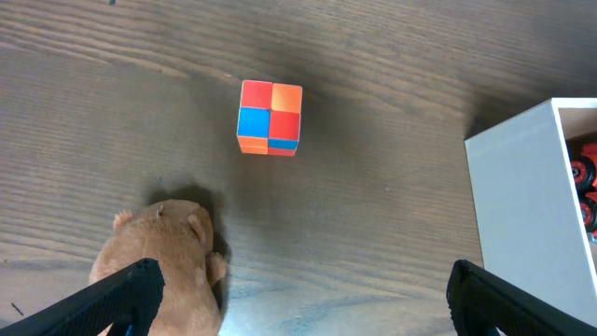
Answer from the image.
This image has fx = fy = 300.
Tell me the sideways distance I'd have to cover to line up with the brown furry plush toy.
Roughly 3.4 inches left for the brown furry plush toy.

What lateral offset do the fingertips have to make up to be aligned with the cube @ (268,127)?
My estimate is 1.0 inches left.

From the fingertips, how far forward (along the gripper axis) is the cube @ (268,127)?
About 6.3 inches along the axis.

How far ahead of your fingertips is the brown furry plush toy, counting only the way the gripper faces?
Something like 3.4 inches.

